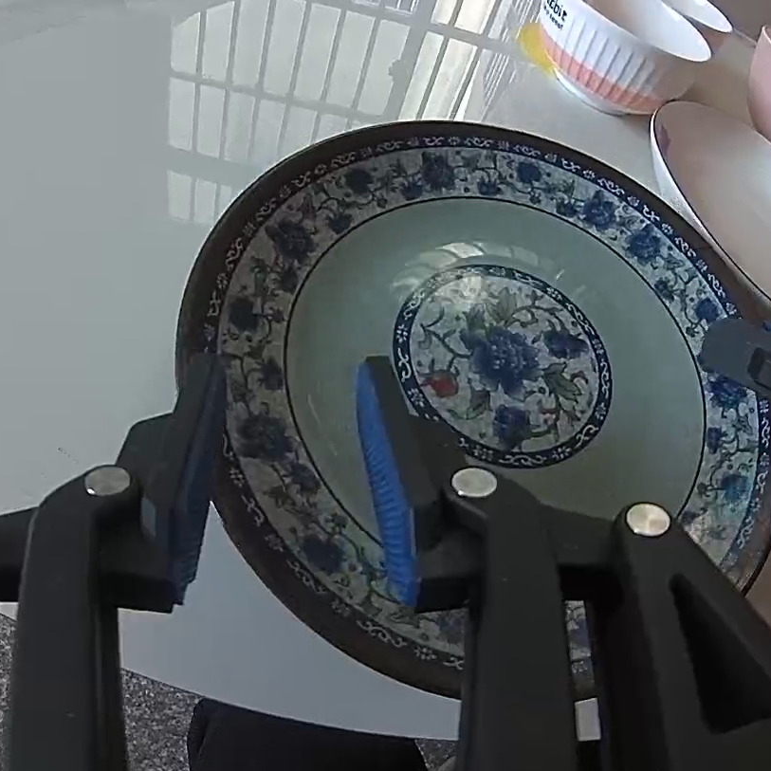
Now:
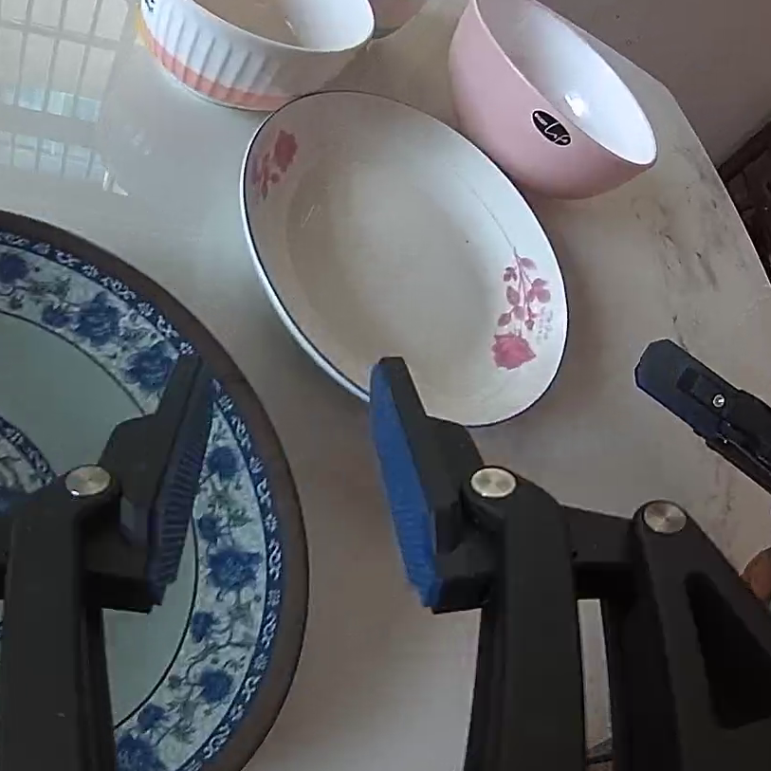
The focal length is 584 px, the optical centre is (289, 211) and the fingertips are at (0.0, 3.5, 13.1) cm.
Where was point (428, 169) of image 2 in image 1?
[750, 166]
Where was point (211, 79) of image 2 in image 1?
[610, 80]
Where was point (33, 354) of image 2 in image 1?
[552, 236]
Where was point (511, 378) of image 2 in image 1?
out of view
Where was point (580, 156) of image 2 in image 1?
out of view
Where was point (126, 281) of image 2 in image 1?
[617, 182]
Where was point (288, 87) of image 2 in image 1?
[662, 93]
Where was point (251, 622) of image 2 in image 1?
[751, 430]
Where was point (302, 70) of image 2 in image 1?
[675, 75]
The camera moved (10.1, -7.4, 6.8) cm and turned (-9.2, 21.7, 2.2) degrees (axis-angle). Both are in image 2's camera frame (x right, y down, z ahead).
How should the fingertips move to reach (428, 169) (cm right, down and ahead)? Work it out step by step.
In image 1: (750, 166)
Lens distortion: too large to triangulate
Estimated depth: about 32.8 cm
Right of the camera: about 8.0 cm
Down from the camera: about -2.4 cm
From the fingertips = (right, down, depth) - fingertips = (8.0, -2.4, 32.8) - (0.0, 3.5, 13.1) = (8.0, -5.9, 19.7) cm
If I closed now, would that point be between the fingertips? no
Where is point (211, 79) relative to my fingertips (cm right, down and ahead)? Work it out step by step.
In image 1: (610, 80)
Lens distortion: too large to triangulate
Estimated depth: about 26.8 cm
Right of the camera: about -3.7 cm
Down from the camera: about -6.2 cm
From the fingertips = (right, down, depth) - fingertips = (-3.7, -6.2, 26.8) - (0.0, 3.5, 13.1) = (-3.7, -9.7, 13.7) cm
If I closed now, would that point be between the fingertips? no
